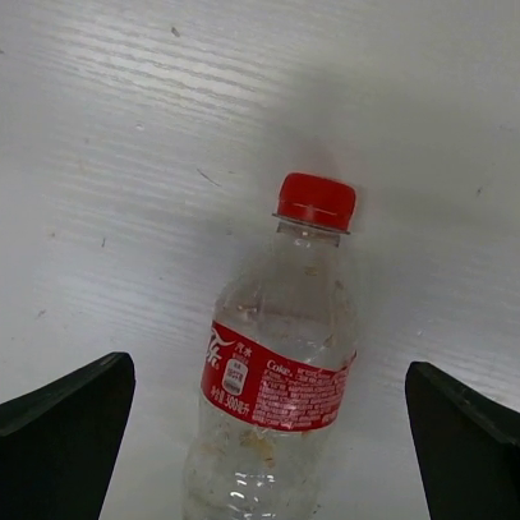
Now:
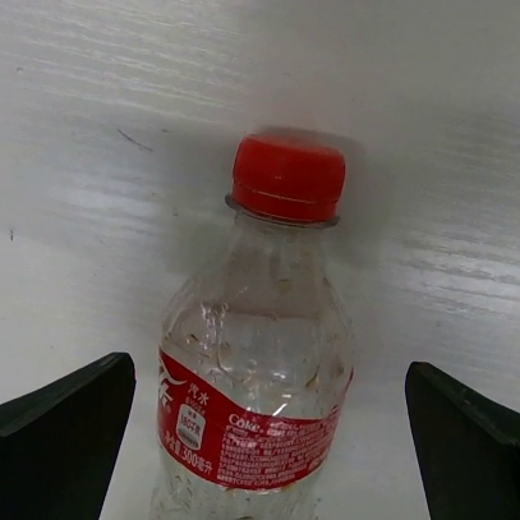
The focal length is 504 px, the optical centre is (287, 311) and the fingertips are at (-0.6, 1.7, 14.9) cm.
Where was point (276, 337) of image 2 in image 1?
[303, 308]
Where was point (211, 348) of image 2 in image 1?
[255, 317]
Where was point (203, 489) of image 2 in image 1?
[239, 432]
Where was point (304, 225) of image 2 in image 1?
[327, 228]
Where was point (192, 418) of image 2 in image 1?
[237, 369]
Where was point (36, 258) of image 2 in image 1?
[119, 263]
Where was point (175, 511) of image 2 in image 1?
[211, 459]
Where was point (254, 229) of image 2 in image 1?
[291, 235]
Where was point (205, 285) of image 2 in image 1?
[253, 272]
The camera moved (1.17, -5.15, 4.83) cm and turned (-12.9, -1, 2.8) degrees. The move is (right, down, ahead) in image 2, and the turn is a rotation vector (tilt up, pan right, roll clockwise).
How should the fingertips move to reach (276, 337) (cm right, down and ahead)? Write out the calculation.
Match in image 1: (303, 308)
Lens distortion: small
Without the rotation = (303, 308) rotated by (12.9, 1, -2.8) degrees = (309, 191)
Shift in y = 191 - 337 = -146 px
Pixels from centre = 191 - 311 = -120 px
Depth = (focal length * move down - pixels from centre * move ahead) / shift = (504 * (-5.15) - (-120) * 4.83) / (-146) = (-2595.6 - (-579.6)) / (-146) = -2016 / (-146) = 13.8 cm
Right of the camera = (x - centre x) * depth / focal length = (276 - 287) * 13.8 / 504 = -0.3 cm
Down from the camera = (y - centre y) * depth / focal length = (337 - 311) * 13.8 / 504 = 0.7 cm
Offset = (right, down, depth) - fingertips = (-0.3, 0.7, 13.8) - (-0.6, 1.7, 14.9) = (0.3, -1.0, -1.1) cm
Would closing now pinch that exact spot? maybe
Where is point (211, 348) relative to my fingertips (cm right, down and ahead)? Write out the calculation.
Match in image 1: (255, 317)
Lens distortion: small
Without the rotation = (255, 317) rotated by (12.9, 1, -2.8) degrees = (261, 203)
Shift in y = 203 - 348 = -145 px
Pixels from centre = 203 - 311 = -108 px
Depth = (focal length * move down - pixels from centre * move ahead) / shift = (504 * (-5.15) - (-108) * 4.83) / (-145) = (-2595.6 - (-521.64)) / (-145) = -2073.96 / (-145) = 14.3 cm
Right of the camera = (x - centre x) * depth / focal length = (211 - 287) * 14.3 / 504 = -2.2 cm
Down from the camera = (y - centre y) * depth / focal length = (348 - 311) * 14.3 / 504 = 1.0 cm
Offset = (right, down, depth) - fingertips = (-2.2, 1.0, 14.3) - (-0.6, 1.7, 14.9) = (-1.6, -0.7, -0.6) cm
Would closing now pinch that exact spot? yes
